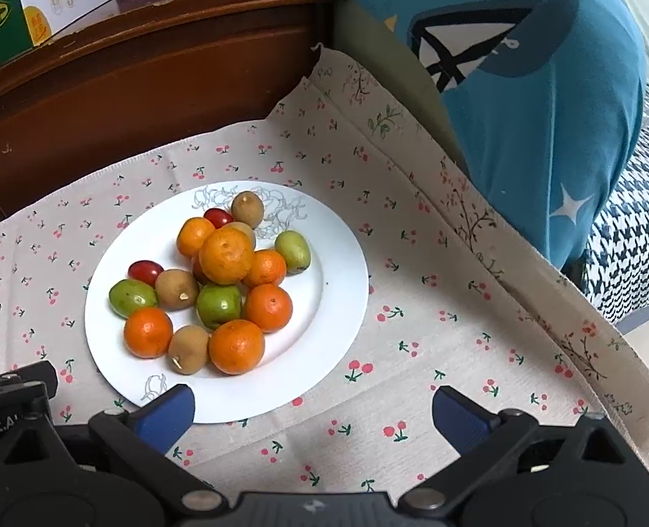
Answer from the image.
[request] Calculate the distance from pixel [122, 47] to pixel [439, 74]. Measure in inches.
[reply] Roughly 11.7 in.
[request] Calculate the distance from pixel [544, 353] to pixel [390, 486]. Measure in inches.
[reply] Roughly 5.2 in.
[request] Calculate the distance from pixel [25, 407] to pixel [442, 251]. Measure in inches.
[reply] Roughly 10.6 in.
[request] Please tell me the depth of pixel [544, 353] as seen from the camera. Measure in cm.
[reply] Roughly 21.4 cm.
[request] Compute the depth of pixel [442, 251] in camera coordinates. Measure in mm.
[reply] Roughly 270 mm.
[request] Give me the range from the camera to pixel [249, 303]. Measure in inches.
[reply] Roughly 8.9 in.
